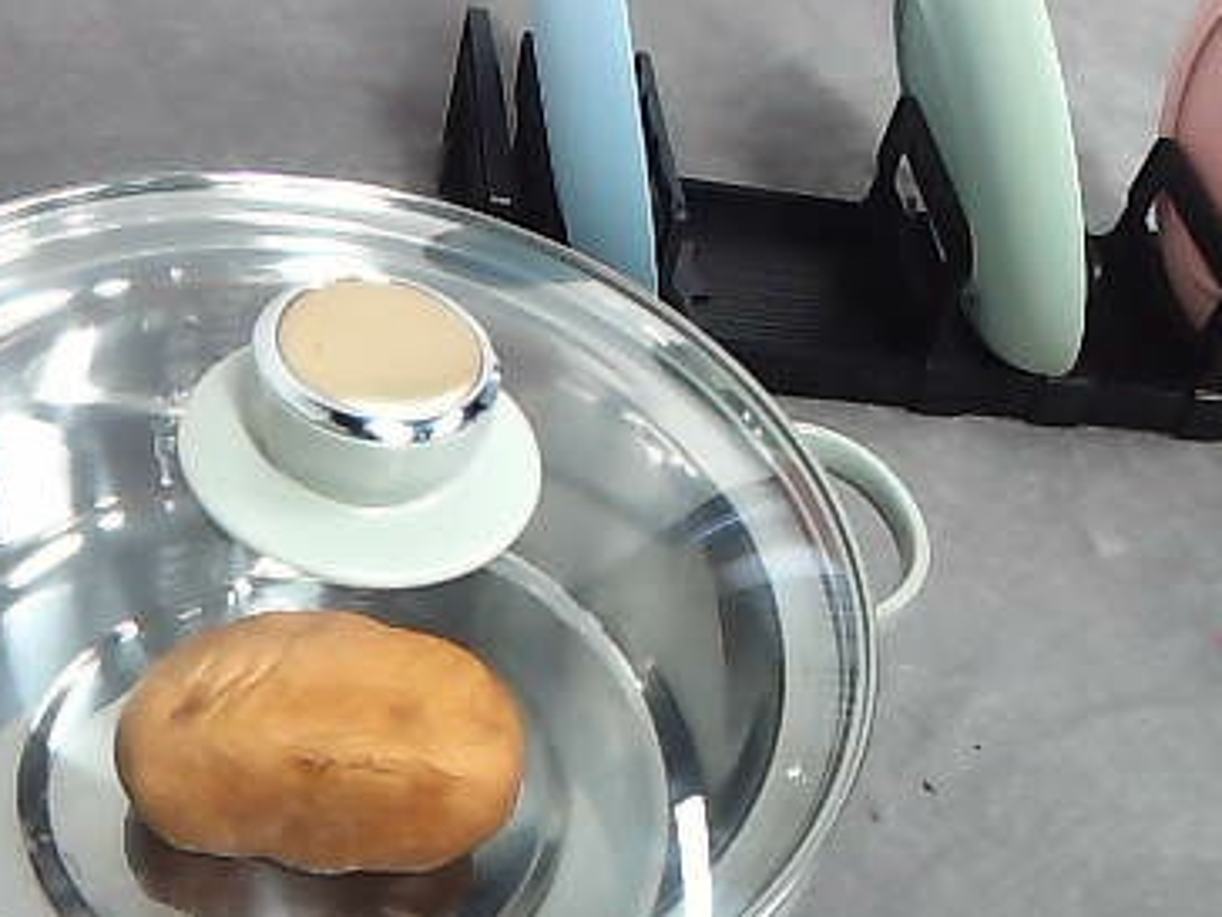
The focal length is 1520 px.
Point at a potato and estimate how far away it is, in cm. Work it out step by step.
Pixel: (327, 744)
Edges: (119, 742), (522, 742)
Size in the image = 522 − 119 = 403 px
Real size ≈ 9.1 cm
Distance from the camera = focal length × real size / size in the image = 1520 × 9.1 / 403 = 34.3 cm
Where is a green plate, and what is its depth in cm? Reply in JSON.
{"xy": [975, 38], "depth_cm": 52.3}
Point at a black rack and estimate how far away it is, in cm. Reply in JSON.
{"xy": [834, 293], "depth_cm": 66.2}
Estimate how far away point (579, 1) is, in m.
0.449
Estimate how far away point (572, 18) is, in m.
0.452
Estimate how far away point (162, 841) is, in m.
0.382
